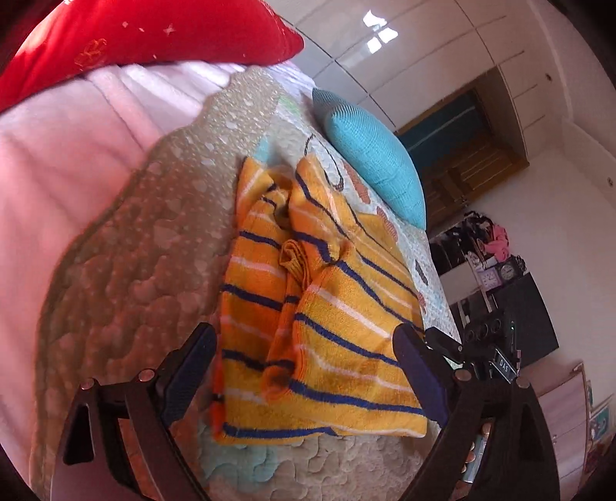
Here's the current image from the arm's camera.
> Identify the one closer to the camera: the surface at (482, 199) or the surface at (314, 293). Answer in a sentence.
That would be the surface at (314, 293).
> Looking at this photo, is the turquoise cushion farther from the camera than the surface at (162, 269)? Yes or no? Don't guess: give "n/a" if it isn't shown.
Yes
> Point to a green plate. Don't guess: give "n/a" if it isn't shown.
n/a
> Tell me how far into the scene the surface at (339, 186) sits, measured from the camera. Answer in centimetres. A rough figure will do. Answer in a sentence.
I'd estimate 41 cm.
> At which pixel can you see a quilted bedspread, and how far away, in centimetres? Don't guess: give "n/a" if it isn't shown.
(146, 261), 11 cm
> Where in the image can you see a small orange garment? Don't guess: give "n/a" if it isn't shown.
(320, 308)
